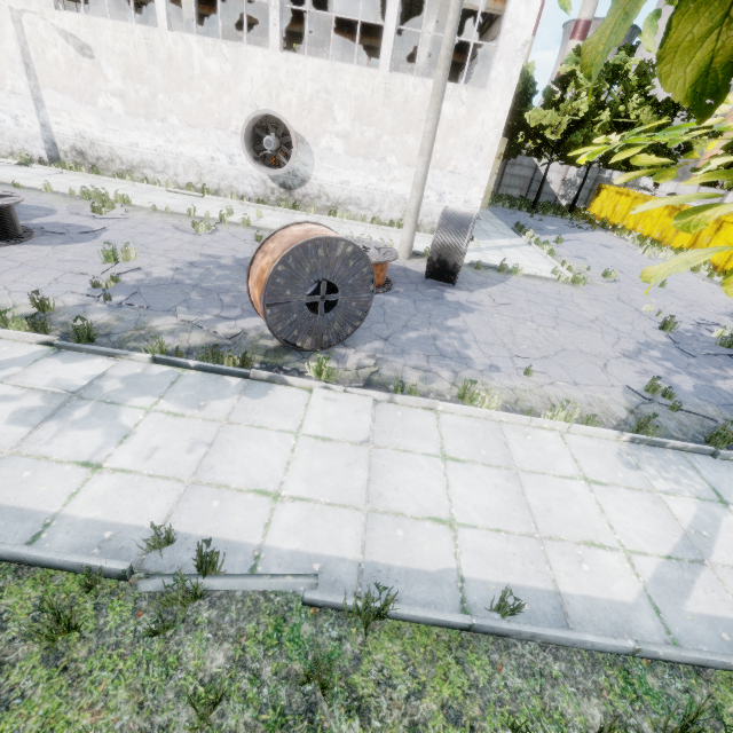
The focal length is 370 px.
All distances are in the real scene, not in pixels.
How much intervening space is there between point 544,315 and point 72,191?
16.2m

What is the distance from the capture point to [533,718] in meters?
2.82

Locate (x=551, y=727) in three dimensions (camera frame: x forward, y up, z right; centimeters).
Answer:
(279, -275, 141)

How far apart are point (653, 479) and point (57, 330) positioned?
9.56 metres

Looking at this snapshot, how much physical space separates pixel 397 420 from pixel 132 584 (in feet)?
11.7

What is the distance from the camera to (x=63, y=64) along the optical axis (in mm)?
14148

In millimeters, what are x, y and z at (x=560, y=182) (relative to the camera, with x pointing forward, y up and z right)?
(35188, 17649, 18638)

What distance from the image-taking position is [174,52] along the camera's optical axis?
13.7 metres

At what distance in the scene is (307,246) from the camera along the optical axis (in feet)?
18.3

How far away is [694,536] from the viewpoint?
453 cm

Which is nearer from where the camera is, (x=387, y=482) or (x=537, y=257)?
(x=387, y=482)

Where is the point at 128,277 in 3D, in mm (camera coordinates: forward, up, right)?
(8148, 1973, -5284)

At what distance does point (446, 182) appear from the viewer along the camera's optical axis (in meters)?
15.4

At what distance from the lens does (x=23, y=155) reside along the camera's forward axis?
1597 cm

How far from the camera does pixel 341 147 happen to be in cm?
1497

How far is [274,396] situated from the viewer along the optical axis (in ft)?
18.1

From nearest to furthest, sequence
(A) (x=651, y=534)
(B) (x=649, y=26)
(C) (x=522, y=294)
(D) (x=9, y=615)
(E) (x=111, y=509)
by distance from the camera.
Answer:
(B) (x=649, y=26) < (D) (x=9, y=615) < (E) (x=111, y=509) < (A) (x=651, y=534) < (C) (x=522, y=294)

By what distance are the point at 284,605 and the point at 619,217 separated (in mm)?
34885

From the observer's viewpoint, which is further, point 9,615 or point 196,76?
point 196,76

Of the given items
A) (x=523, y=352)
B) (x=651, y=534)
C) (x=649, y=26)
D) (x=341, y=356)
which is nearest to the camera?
(x=649, y=26)

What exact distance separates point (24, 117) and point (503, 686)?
23450 millimetres

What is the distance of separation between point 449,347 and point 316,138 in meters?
12.0

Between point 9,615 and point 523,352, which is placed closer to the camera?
point 9,615
